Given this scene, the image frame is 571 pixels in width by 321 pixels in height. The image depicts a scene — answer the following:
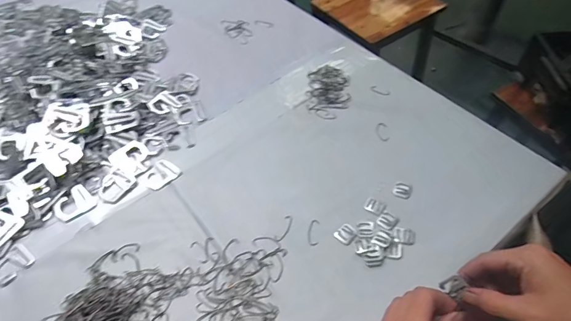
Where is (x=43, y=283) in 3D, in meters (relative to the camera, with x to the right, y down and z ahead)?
(-0.319, 0.162, 0.477)

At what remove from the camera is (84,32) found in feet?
2.45

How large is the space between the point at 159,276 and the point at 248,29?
54.0cm

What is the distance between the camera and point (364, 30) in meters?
1.02

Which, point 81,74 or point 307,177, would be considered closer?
point 307,177

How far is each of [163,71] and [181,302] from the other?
457 millimetres

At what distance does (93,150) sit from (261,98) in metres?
0.29

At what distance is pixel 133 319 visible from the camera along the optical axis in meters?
0.44

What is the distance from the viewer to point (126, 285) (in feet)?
1.52

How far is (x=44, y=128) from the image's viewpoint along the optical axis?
58.8cm

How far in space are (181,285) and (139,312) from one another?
0.06 metres

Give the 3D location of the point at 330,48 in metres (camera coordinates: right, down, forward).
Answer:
(0.090, -0.227, 0.730)

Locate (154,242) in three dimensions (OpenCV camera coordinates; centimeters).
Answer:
(-18.1, 11.4, 50.1)

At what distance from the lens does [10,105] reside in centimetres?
65.0

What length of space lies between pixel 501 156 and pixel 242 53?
50.0 cm

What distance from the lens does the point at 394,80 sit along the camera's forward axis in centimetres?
64.5

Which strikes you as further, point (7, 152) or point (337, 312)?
point (7, 152)

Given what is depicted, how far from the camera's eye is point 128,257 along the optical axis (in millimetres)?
490

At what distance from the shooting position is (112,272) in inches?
18.84

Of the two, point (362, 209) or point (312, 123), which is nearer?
point (362, 209)

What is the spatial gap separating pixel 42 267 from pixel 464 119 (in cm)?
67.6

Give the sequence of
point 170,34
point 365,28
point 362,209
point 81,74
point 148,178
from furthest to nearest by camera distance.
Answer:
point 365,28 > point 170,34 > point 81,74 > point 148,178 > point 362,209

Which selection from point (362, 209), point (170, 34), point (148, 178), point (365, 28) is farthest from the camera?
point (365, 28)
